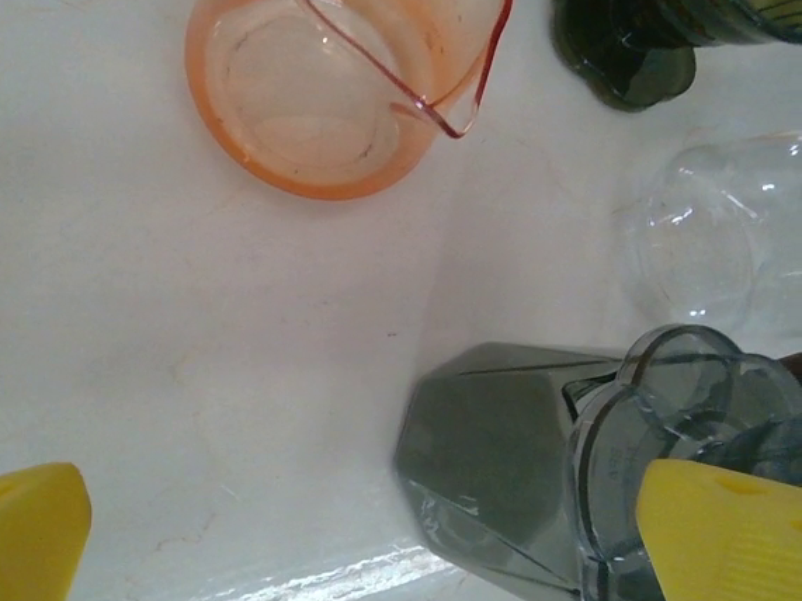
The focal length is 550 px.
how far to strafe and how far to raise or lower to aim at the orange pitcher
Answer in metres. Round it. left: 0.01 m; up: 0.06 m
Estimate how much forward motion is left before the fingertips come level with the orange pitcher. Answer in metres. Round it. about 0.19 m
